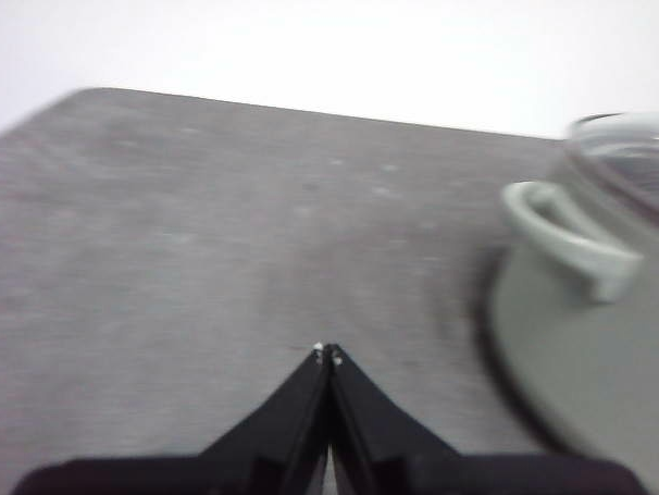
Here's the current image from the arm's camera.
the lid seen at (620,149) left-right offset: 0.185 m to the right.
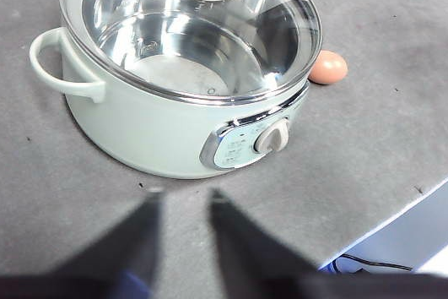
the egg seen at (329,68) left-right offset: 0.185 m to the right.
